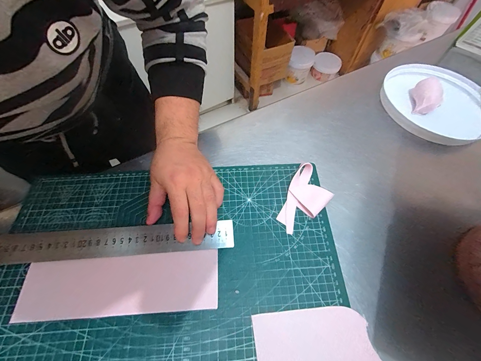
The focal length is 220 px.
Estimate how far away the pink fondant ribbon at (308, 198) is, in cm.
32.7
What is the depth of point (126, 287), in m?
0.269
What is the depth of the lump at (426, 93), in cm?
42.8
